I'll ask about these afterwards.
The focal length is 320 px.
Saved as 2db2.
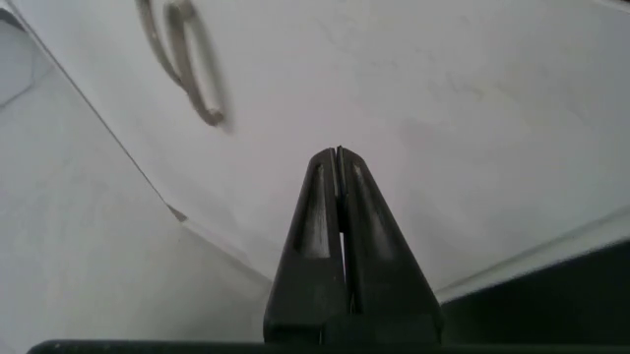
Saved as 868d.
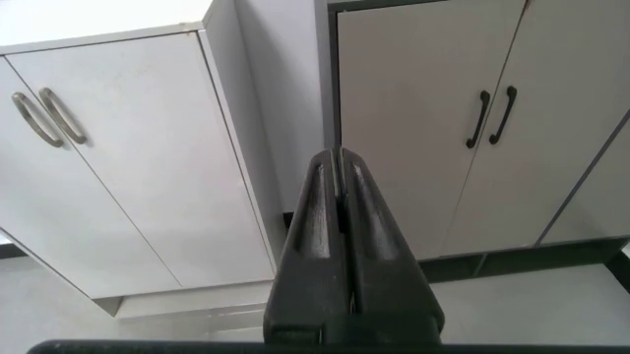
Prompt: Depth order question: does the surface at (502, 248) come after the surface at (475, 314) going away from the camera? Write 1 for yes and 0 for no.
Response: 1

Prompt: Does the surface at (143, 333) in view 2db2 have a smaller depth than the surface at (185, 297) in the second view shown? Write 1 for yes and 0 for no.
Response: 1

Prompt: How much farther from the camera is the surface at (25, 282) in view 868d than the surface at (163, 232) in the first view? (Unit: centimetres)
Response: 14.6 centimetres

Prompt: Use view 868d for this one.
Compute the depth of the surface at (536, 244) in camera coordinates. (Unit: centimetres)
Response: 108.0 centimetres

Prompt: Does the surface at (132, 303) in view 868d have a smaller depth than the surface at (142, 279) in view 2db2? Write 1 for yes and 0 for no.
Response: 0

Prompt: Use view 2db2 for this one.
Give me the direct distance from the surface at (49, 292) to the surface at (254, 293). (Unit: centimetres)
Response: 54.3 centimetres

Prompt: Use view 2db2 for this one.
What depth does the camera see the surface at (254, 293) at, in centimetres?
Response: 84.5 centimetres

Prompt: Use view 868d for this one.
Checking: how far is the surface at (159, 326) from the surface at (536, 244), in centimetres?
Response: 123.9 centimetres

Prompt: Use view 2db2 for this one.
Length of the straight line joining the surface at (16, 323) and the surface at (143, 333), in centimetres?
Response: 33.1 centimetres

